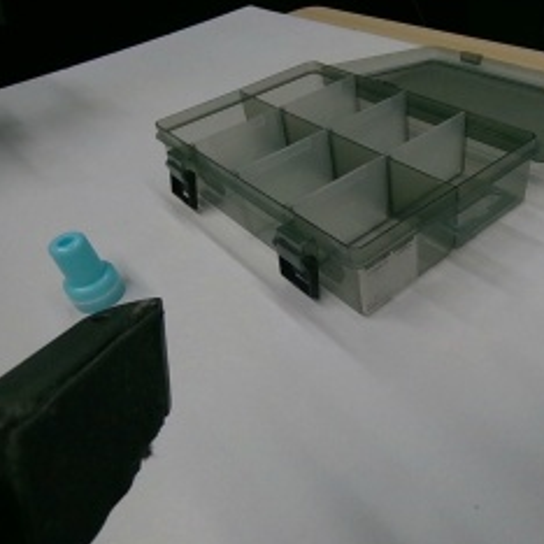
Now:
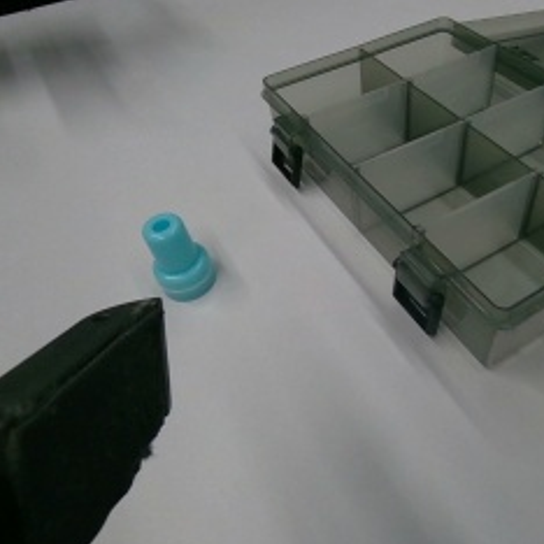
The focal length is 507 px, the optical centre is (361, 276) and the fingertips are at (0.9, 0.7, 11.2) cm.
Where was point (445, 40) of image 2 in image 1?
[316, 80]
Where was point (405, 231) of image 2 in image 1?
[277, 211]
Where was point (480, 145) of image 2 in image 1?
[343, 147]
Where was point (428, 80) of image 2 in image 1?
[298, 106]
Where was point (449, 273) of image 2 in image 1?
[316, 235]
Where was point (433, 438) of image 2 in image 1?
[322, 377]
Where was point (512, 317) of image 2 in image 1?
[367, 257]
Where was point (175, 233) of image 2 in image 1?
[80, 246]
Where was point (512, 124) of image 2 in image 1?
[370, 129]
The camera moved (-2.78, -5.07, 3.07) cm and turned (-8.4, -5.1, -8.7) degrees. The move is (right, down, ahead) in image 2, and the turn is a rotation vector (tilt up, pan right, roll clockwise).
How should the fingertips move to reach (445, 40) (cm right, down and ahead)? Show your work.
In image 1: (316, 80)
Lens distortion: small
With the camera's turn undone = (316, 80) rotated by (8.4, 5.1, 8.7) degrees = (398, -12)
Parallax in y = -12 − 40 = -52 px
Pixels from centre = -12 − 276 = -288 px
Depth = (focal length × move down − pixels from centre × move ahead) ÷ parallax = (507 × (-5.07) − (-288) × 3.07) ÷ (-52) = (-2570.49 − (-884.16)) ÷ (-52) = -1686.33 ÷ (-52) = 32.4 cm
Right of the camera = (x − centre x) × depth ÷ focal length = (445 − 361) × 32.4 ÷ 507 = 5.4 cm
Down from the camera = (y − centre y) × depth ÷ focal length = (40 − 276) × 32.4 ÷ 507 = -15.1 cm
From the fingertips = (right, down, depth) − fingertips = (5.4, -15.1, 32.4) − (0.9, 0.7, 11.2) = (4.5, -15.8, 21.2) cm
Between the fingers? no
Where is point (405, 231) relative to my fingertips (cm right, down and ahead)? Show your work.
In image 1: (277, 211)
Lens distortion: small
With the camera's turn undone = (277, 211) rotated by (8.4, 5.1, 8.7) degrees = (338, 126)
Parallax in y = 126 − 231 = -105 px
Pixels from centre = 126 − 276 = -150 px
Depth = (focal length × move down − pixels from centre × move ahead) ÷ parallax = (507 × (-5.07) − (-150) × 3.07) ÷ (-105) = (-2570.49 − (-460.5)) ÷ (-105) = -2109.99 ÷ (-105) = 20.1 cm
Right of the camera = (x − centre x) × depth ÷ focal length = (405 − 361) × 20.1 ÷ 507 = 1.7 cm
Down from the camera = (y − centre y) × depth ÷ focal length = (231 − 276) × 20.1 ÷ 507 = -1.8 cm
From the fingertips = (right, down, depth) − fingertips = (1.7, -1.8, 20.1) − (0.9, 0.7, 11.2) = (0.8, -2.5, 8.9) cm
Between the fingers? no
